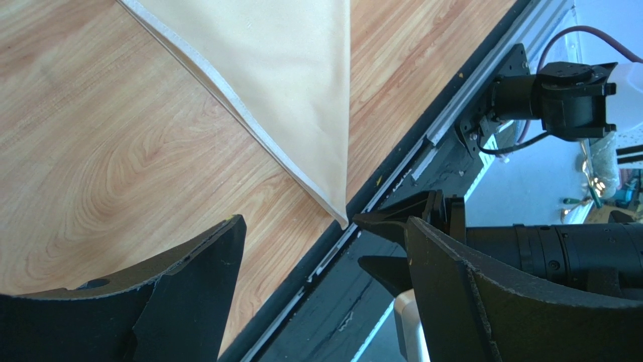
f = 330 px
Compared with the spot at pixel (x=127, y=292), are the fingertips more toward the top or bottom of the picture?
The fingertips are nearer the top of the picture than the spot at pixel (x=127, y=292).
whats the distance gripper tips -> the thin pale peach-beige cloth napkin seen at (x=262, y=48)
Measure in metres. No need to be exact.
About 0.19 meters straight-line.
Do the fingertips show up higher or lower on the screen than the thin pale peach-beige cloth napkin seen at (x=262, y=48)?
The fingertips are lower in the photo.
